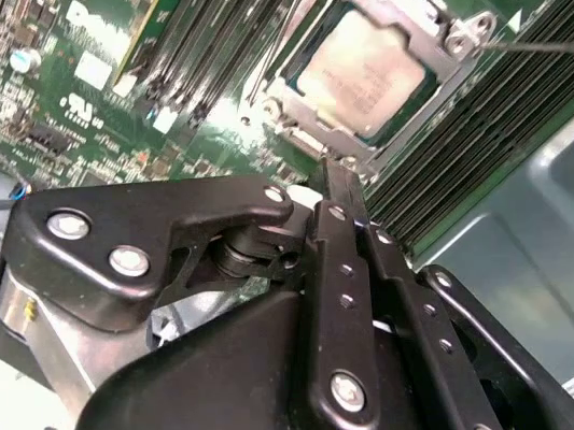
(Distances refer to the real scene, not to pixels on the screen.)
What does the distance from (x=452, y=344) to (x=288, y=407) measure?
4.0cm

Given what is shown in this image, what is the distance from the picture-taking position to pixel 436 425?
69 millimetres

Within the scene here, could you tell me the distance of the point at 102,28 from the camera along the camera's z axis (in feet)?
0.59

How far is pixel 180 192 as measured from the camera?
0.10 m

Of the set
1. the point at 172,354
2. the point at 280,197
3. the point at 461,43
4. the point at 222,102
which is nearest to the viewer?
the point at 172,354

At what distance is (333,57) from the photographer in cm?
17.4

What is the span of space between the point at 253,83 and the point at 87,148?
0.09 metres

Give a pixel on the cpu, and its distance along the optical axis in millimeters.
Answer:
(366, 67), 176 millimeters

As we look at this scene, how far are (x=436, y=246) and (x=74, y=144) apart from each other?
0.19 meters

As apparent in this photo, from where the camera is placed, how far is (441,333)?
0.287ft

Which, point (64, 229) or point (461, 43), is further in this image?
point (461, 43)

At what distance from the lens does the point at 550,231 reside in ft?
0.56

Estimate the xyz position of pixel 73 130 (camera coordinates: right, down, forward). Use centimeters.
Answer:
(-10.1, -4.0, 20.4)

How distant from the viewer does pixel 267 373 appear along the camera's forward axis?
6.7 cm

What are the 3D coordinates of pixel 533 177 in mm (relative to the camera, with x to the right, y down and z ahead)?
(115, -17, 195)

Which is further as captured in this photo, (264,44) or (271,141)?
(271,141)

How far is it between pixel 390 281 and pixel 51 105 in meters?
0.18

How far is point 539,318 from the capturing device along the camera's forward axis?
0.15m
